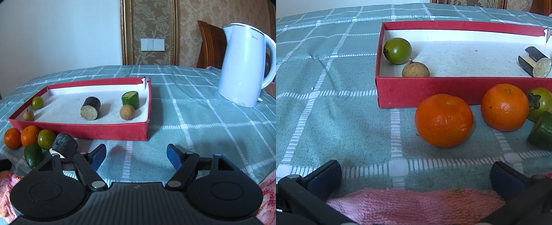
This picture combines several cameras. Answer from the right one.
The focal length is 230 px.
Input: If you measured from the camera, how much farther would the green persimmon at (543, 102) be than the pink towel at (416, 205)?
Output: 2.6 inches.
Input: I'm trying to tell which is farther from the camera, point (347, 193) or point (426, 4).
Output: Point (426, 4).
Input: Along the viewing direction, how far away is the green avocado-like fruit at (550, 133)?
Output: 6.2 inches.
Input: Who's farther from the camera here, point (400, 44) or point (423, 14)?
Output: Point (423, 14).
Input: Which one's nearer, point (427, 220) or point (298, 135)?
Output: Point (427, 220).
